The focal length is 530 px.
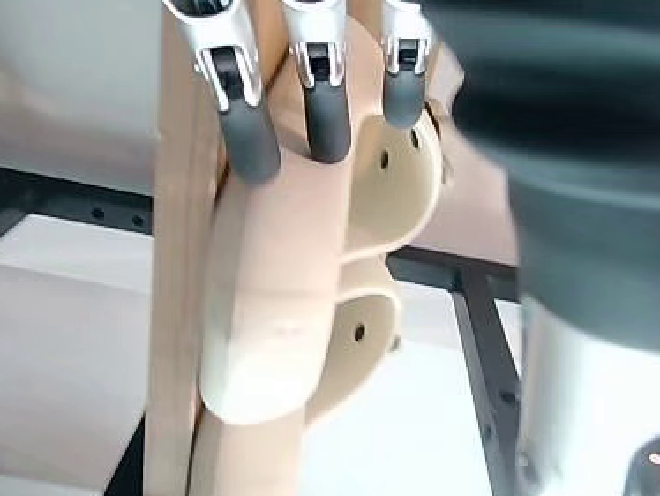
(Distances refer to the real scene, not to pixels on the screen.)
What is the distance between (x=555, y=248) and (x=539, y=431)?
0.031 metres

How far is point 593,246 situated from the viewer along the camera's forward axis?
0.196 feet

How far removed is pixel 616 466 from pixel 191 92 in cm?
10.3

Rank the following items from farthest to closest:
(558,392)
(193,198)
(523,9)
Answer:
(193,198)
(558,392)
(523,9)

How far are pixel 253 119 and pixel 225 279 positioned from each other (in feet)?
0.128

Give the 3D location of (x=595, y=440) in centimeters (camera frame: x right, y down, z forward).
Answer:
(3.6, 2.6, 7.3)

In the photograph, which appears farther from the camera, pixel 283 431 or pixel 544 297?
pixel 283 431

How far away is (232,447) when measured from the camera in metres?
0.141

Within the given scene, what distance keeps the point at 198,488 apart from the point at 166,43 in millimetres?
111

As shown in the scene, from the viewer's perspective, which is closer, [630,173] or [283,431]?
[630,173]

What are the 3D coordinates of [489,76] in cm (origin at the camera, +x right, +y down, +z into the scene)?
(1.8, -1.9, 5.8)

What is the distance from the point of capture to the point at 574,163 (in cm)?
5.4

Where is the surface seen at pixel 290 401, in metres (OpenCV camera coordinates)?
(-0.010, 0.041, 0.145)

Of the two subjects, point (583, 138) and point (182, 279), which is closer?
point (583, 138)

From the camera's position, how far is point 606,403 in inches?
2.70

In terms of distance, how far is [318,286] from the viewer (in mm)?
138

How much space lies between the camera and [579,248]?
2.40 inches

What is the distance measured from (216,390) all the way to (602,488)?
0.291ft

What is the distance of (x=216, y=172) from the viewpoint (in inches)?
4.90

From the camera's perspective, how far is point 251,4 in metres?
0.119

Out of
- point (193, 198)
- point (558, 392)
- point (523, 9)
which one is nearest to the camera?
point (523, 9)

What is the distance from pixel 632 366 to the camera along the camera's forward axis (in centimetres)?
6.5

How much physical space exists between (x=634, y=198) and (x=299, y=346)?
3.91 inches
